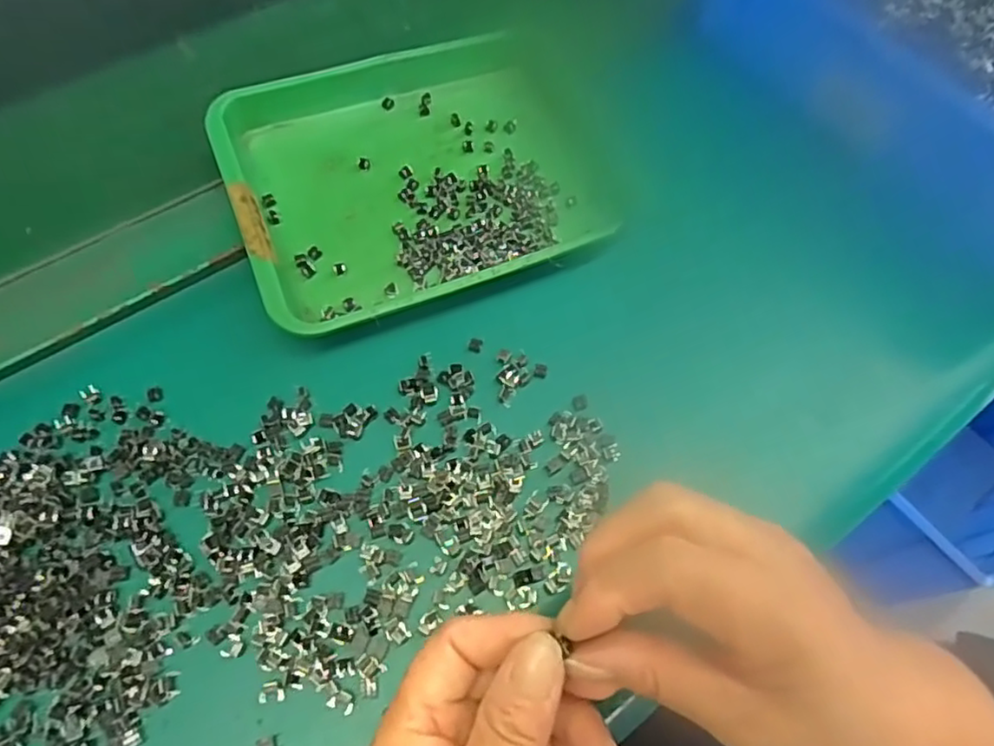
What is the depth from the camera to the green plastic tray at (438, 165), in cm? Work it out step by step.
Edge pixels: (239, 233), (574, 124)
Physical size across the view ≈ 20.4 cm
Size in pixels = √((574 - 239)² + (233 - 124)²) = 352 px
Focal length ≈ 650 px
Distance = focal length × physical size / size in pixels = 650 × 20.4 / 352 = 37.7 cm
